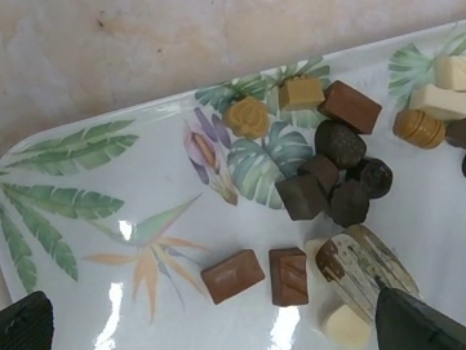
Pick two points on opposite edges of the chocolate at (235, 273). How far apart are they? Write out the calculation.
True size ≈ 3.5 cm
Edges: (206, 289), (257, 262)
Apparent size = √((257 − 206)² + (289 − 262)²) = 58 px
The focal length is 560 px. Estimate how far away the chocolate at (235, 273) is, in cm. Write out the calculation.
Depth = focal length × true size / apparent size = 560 × 3.5 / 58 = 33.8 cm
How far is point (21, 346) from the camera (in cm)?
12.4
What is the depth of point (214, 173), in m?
0.35
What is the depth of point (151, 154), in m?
0.34
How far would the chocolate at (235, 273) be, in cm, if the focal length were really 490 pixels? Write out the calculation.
Depth = focal length × true size / apparent size = 490 × 3.5 / 58 = 29.6 cm
